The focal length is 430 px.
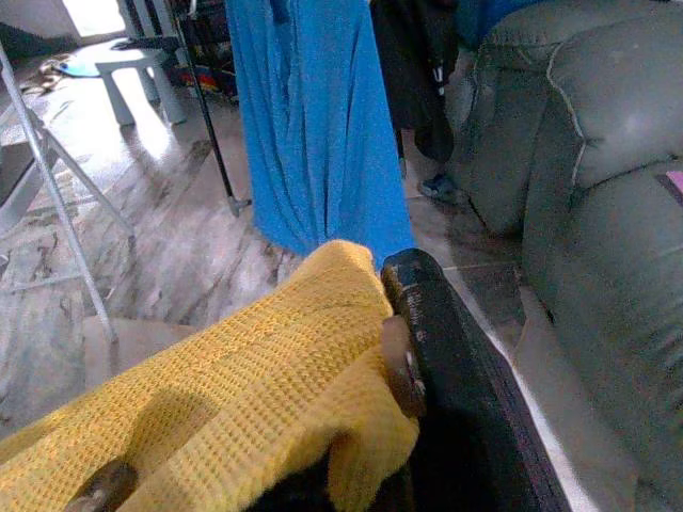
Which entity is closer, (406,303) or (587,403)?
(406,303)

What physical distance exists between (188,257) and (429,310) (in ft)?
4.18

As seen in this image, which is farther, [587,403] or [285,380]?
[587,403]

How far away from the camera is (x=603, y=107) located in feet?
2.14

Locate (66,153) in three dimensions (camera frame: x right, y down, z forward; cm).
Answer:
(-67.8, -24.4, 106.9)

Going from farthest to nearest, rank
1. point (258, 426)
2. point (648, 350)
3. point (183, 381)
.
point (648, 350) → point (183, 381) → point (258, 426)

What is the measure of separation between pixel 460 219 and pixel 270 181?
0.56m

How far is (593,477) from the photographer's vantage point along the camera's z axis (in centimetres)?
77.2

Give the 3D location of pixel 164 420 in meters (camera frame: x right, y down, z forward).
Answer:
(-0.033, 0.032, 0.082)

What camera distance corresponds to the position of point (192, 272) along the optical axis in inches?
47.53

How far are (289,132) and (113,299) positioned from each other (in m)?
0.73

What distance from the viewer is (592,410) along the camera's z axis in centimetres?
84.0

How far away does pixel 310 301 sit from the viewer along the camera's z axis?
3.19 inches

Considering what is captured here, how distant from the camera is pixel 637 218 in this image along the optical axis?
63.0cm

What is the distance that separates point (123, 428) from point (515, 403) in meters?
0.07

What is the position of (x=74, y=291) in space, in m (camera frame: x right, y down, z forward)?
(-0.745, 0.112, 1.208)

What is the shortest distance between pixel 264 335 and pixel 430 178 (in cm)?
129.7

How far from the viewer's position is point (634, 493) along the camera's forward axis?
751 mm

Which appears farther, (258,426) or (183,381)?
(183,381)

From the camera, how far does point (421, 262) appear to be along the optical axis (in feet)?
0.26

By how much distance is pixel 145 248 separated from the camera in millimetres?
1305

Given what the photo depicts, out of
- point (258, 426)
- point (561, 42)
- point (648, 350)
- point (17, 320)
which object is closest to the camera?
point (258, 426)

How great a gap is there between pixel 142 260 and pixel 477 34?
1067 millimetres
